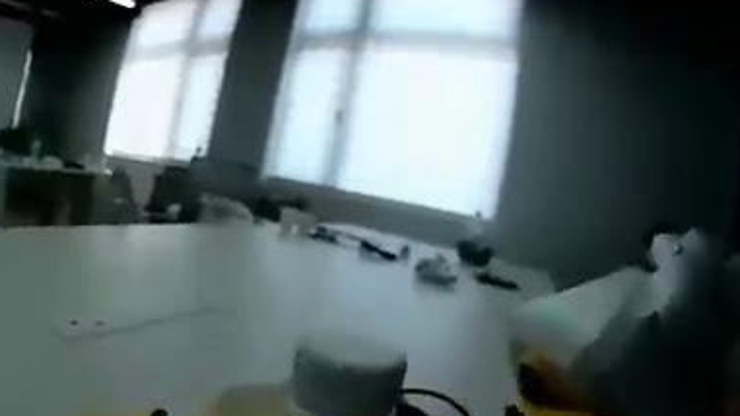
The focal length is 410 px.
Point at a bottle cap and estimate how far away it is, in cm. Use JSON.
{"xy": [346, 376], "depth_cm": 9.8}
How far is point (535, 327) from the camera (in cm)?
11.5
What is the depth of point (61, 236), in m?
0.813
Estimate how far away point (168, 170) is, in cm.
288.3
